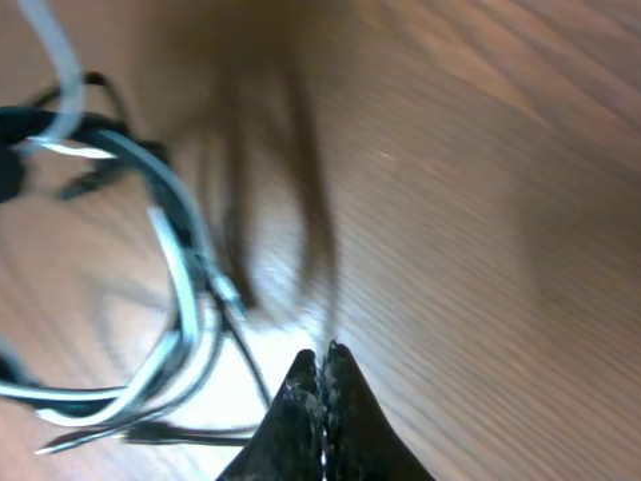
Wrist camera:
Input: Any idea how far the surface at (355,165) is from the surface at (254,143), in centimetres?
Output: 5.9
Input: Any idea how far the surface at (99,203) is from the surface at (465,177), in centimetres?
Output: 21.7
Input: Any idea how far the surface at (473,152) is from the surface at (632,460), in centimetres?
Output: 15.6
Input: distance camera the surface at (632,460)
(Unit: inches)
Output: 7.7
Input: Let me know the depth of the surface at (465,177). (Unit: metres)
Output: 0.214
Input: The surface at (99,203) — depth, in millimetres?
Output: 269
